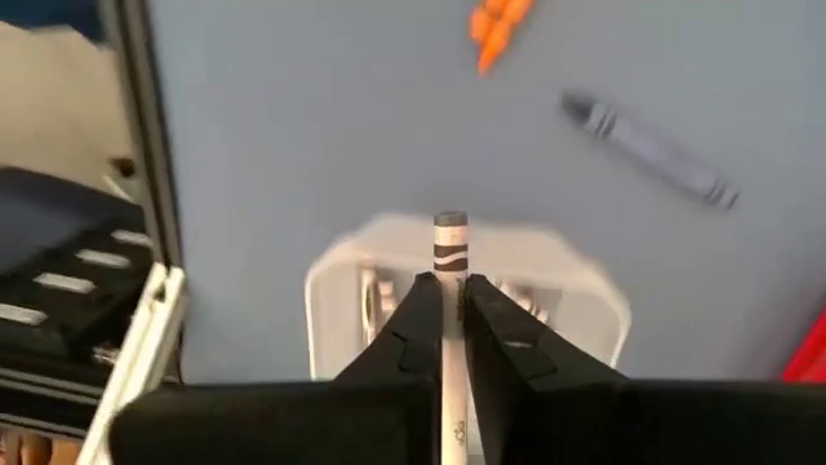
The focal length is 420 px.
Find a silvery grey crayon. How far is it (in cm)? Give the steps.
Location: (649, 150)
Opposite edges: (562, 96), (735, 202)
Size in the image = sqrt((735 - 562)^2 + (202 - 96)^2) = 203 px
Actual size: about 9.7 cm
Depth = focal length * actual size / size in the image = 420 * 9.7 / 203 = 20.1 cm
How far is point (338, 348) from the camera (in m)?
0.274
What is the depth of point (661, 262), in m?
0.216
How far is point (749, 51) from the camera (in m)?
0.170
